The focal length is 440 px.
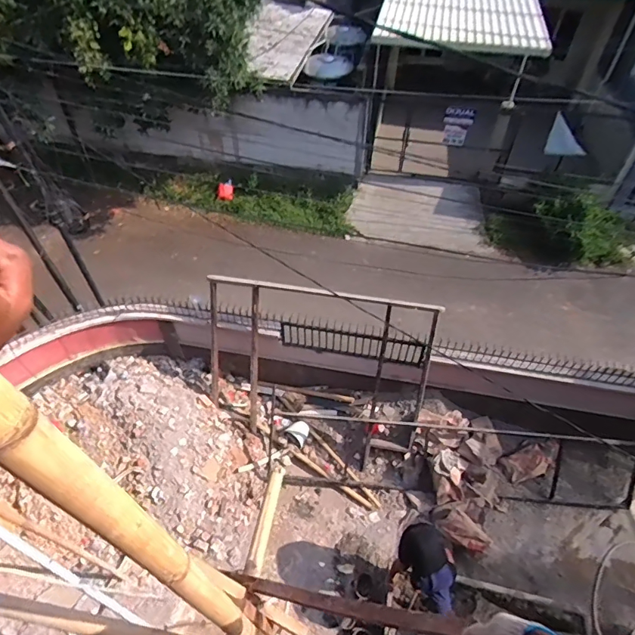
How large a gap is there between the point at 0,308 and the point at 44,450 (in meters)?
0.207

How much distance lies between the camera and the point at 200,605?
88.6 centimetres

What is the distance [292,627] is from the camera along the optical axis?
143.5cm

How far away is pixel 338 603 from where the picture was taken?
1178 millimetres

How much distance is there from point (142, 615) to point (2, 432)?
250.4 cm

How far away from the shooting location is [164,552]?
0.680 meters

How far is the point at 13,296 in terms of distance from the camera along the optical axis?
12.13 inches

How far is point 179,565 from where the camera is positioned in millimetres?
726

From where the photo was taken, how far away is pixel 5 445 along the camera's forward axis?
39.9 centimetres

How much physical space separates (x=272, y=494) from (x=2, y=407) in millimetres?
1462

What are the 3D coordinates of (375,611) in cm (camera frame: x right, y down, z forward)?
(14.3, 72.6, 109.4)

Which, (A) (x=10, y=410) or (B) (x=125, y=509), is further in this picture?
(B) (x=125, y=509)

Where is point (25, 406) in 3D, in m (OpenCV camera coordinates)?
(-0.270, 0.082, 0.409)

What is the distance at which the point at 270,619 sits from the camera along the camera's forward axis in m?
1.414

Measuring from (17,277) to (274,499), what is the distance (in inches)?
61.43

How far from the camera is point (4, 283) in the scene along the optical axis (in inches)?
12.16

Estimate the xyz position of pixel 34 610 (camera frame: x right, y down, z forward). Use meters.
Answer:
(-0.856, 0.886, 1.340)

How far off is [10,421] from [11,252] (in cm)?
17.2

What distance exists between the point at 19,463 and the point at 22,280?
0.700 ft
